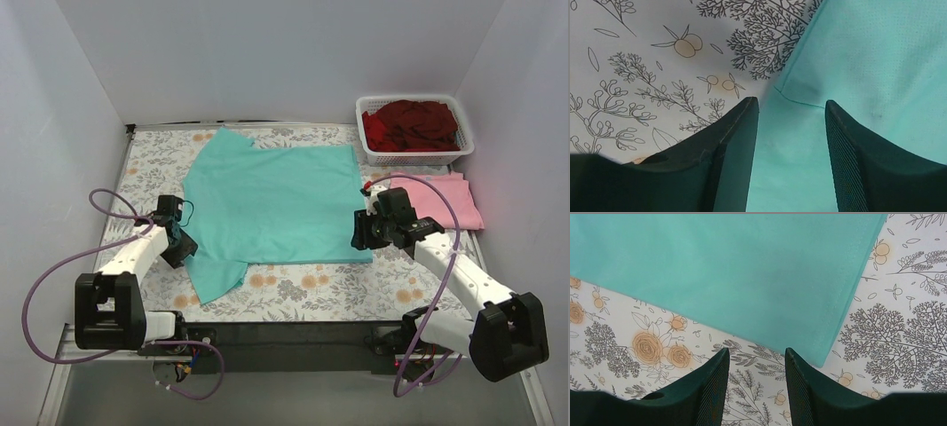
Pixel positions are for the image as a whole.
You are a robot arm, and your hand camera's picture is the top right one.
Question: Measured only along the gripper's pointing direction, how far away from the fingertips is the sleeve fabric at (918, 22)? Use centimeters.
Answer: Roughly 2.8 cm

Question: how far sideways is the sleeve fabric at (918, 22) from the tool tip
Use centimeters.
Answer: Right: 6.3 cm

